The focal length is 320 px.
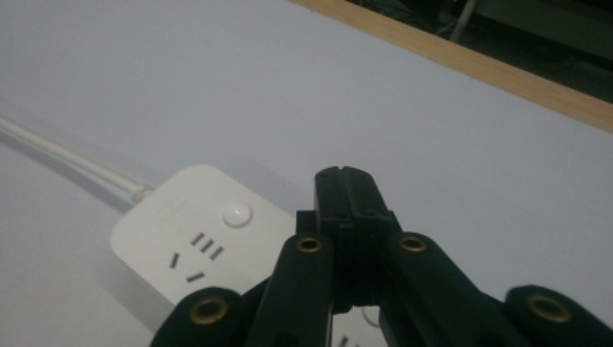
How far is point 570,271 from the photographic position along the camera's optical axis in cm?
19.9

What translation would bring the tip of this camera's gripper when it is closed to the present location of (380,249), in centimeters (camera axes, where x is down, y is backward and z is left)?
(1.2, 3.8, -0.9)

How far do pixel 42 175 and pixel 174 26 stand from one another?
204 millimetres

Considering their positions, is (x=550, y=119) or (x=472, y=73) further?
(x=472, y=73)

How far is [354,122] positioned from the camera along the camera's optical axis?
0.870 ft

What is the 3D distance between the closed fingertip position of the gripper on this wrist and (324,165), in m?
0.122

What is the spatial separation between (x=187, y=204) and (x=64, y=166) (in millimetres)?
110

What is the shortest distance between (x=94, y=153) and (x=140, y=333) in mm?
131

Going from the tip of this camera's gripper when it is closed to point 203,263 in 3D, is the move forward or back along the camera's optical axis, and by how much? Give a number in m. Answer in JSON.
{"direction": "forward", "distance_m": 0.036}

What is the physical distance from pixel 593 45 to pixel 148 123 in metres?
1.475

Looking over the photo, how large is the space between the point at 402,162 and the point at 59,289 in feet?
0.752

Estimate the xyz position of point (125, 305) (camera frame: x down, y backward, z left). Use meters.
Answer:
(0.069, -0.162, 0.094)

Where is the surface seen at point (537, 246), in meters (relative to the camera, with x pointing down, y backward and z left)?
(0.049, -0.208, -0.154)

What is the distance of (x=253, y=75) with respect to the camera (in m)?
0.290

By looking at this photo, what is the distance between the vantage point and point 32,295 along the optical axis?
161mm

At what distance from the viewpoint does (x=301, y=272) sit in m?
0.063

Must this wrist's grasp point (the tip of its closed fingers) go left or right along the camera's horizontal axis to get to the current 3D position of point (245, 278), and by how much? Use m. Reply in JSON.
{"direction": "left", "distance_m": 0.037}

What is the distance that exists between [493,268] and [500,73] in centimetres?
23.8

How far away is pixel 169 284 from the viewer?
141 millimetres

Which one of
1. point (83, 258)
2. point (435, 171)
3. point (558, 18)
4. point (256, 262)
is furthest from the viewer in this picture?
point (558, 18)

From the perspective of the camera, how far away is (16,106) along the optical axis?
24.0 cm

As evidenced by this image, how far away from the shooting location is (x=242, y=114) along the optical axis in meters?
0.257

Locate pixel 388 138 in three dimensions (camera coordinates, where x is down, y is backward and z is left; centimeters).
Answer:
(-2.9, -25.7, -6.7)

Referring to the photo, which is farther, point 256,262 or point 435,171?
point 435,171

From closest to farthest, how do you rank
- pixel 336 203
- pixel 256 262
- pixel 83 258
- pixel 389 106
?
pixel 336 203 → pixel 256 262 → pixel 83 258 → pixel 389 106

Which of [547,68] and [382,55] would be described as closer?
[382,55]

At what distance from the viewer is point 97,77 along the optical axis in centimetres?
26.9
